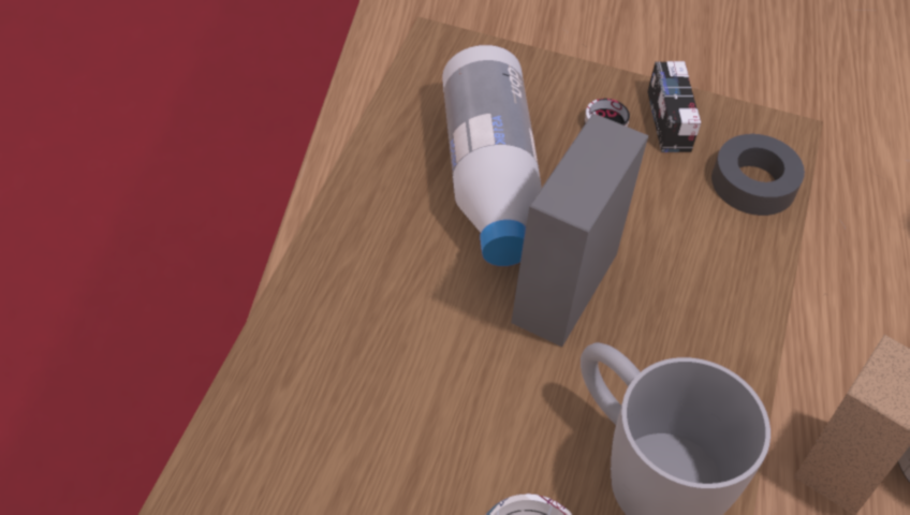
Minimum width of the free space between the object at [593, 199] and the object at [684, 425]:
1.2 in
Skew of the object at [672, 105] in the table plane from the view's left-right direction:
87 deg
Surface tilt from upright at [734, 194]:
0 deg
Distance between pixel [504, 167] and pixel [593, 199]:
4.0 in
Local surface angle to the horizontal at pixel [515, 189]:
33 deg
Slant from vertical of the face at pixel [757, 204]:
0 deg
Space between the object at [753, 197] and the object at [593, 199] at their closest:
3.7 in
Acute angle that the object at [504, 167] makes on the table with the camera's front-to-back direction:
8 deg
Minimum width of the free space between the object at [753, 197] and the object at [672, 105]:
0.7 in
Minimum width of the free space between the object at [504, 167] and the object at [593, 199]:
0.3 in
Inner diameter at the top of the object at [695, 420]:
2.8 in
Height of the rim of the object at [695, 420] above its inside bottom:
2.7 in
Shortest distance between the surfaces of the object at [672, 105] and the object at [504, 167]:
3.8 in
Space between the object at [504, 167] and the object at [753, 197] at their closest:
5.0 in
